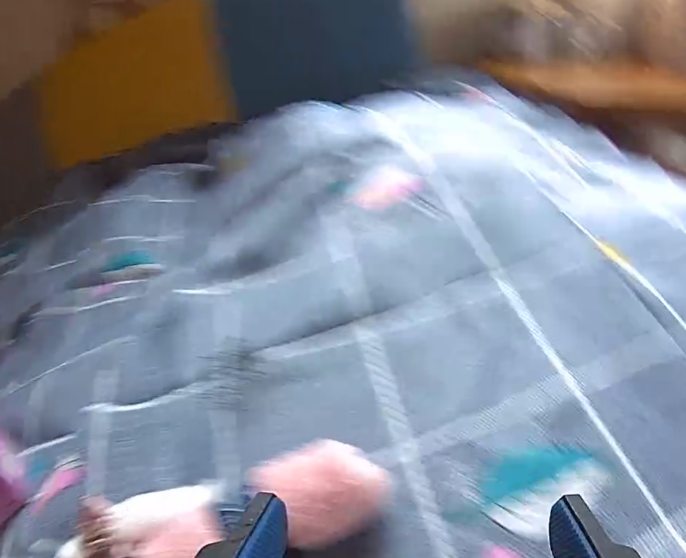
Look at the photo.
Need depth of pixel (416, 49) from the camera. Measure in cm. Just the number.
82.1

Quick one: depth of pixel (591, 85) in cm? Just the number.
73.2

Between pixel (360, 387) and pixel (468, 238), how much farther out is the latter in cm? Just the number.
8.4

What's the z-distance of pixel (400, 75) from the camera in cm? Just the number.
83.8

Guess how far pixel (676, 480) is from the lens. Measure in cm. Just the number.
16.7

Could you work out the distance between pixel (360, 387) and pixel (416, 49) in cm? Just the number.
77.3

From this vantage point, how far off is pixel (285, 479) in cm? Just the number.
18.7

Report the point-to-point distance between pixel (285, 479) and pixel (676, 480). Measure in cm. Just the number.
19.8

